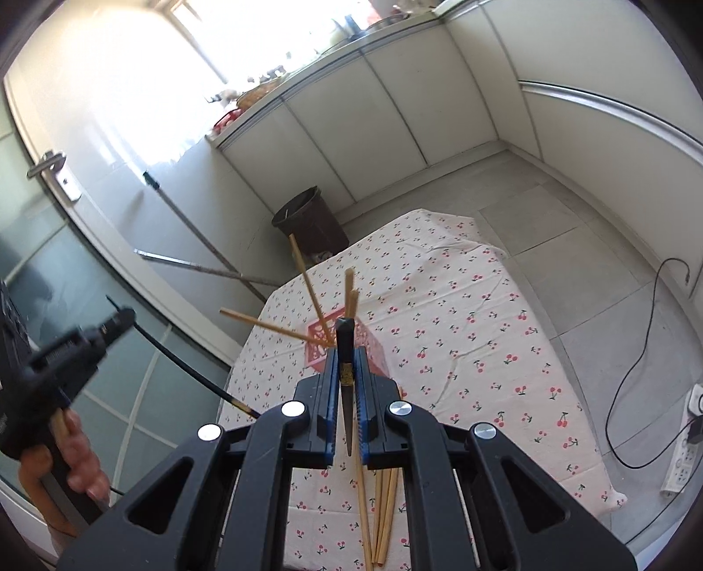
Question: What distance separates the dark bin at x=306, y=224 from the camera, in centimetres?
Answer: Its depth is about 108.7 cm.

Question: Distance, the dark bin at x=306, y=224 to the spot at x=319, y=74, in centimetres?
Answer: Straight line: 68.0 cm.

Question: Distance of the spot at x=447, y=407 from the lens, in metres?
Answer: I'd say 0.292 m.

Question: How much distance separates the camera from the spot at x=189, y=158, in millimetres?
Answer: The camera is 906 mm from the spot at x=189, y=158.

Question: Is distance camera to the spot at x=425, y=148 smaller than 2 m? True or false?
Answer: true

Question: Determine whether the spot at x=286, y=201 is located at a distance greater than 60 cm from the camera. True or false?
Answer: true

